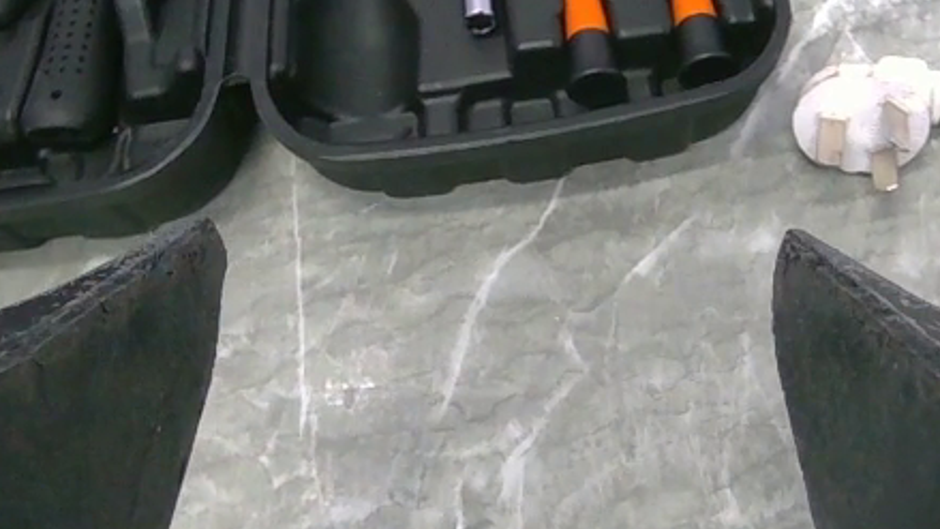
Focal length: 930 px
> Tell me if the tool tip is pointed at the tool case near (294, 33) with no more than 0.03 m of miss.
no
> Tell me the distance from the viewpoint to the tool case. Answer in a sentence.
It's roughly 0.255 m from the lens.
